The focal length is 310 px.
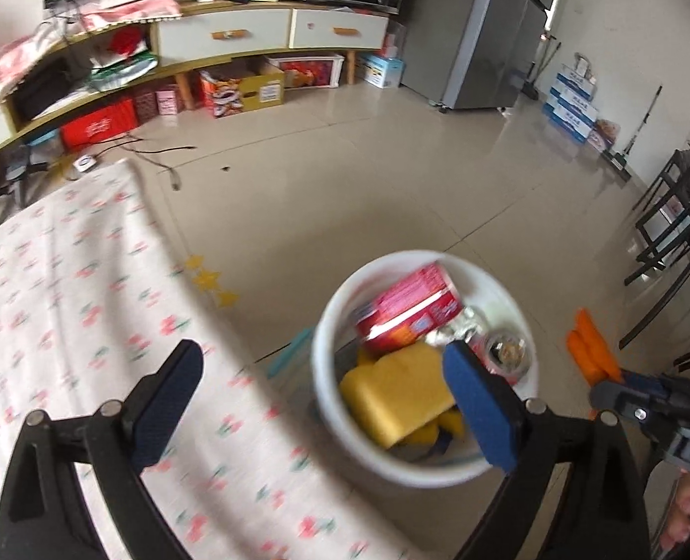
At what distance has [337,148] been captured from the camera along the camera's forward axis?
34.02 inches

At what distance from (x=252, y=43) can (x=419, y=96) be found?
2.875 ft

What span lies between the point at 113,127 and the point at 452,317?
3.661ft

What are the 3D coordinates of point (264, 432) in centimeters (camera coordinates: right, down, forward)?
(-4.3, 8.6, 15.2)

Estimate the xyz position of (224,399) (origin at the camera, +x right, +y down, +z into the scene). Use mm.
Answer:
(-68, 70, 158)

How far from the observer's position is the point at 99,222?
0.20m

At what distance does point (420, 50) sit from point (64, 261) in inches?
60.04

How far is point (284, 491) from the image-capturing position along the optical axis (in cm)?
13.5

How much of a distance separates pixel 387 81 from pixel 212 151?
974mm

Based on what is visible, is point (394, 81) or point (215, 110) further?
point (394, 81)

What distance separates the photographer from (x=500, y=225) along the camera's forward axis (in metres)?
0.82

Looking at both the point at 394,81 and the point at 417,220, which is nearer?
the point at 417,220

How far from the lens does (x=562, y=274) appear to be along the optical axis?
76.7 cm

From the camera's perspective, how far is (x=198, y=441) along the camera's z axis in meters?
0.14

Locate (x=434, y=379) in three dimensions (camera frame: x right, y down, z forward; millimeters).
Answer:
(69, 76, 219)

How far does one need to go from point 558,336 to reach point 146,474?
0.83 metres

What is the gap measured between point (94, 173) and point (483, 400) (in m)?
0.37

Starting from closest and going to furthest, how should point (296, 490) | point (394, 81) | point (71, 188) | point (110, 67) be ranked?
point (296, 490), point (71, 188), point (110, 67), point (394, 81)

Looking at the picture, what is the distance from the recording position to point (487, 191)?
2.980ft

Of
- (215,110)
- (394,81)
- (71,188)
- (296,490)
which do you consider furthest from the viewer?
(394,81)

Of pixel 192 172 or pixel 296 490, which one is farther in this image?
pixel 192 172

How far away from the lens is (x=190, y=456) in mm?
133

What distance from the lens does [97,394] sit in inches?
5.15
